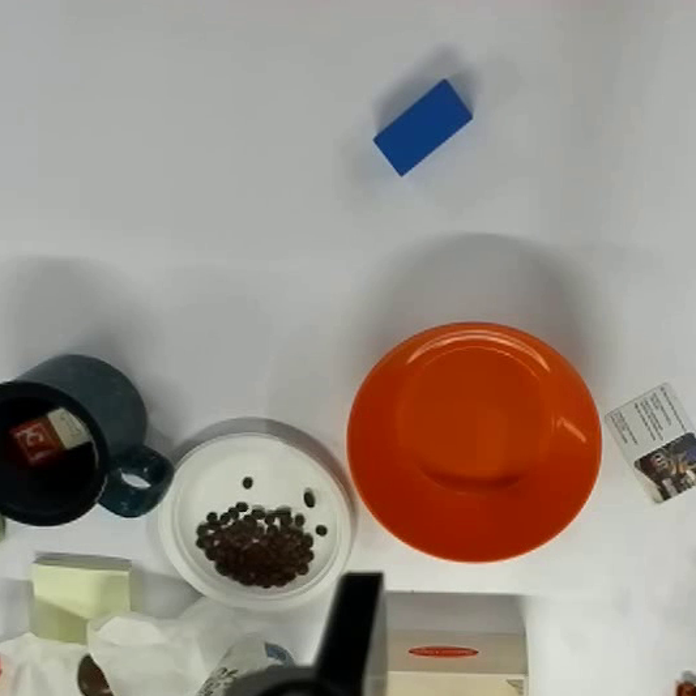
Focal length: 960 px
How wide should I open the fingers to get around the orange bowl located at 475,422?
17.5 cm
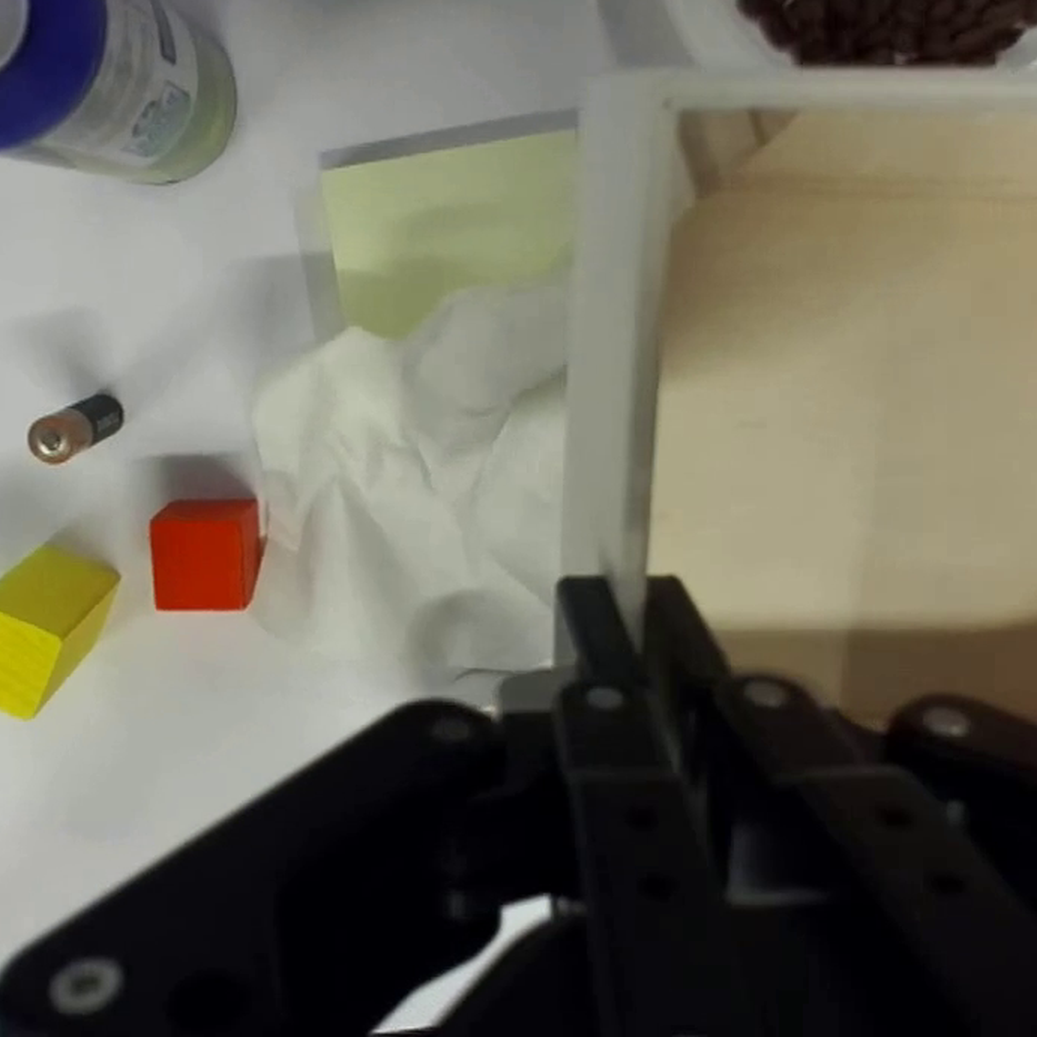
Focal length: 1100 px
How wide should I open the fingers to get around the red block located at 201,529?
3.2 cm
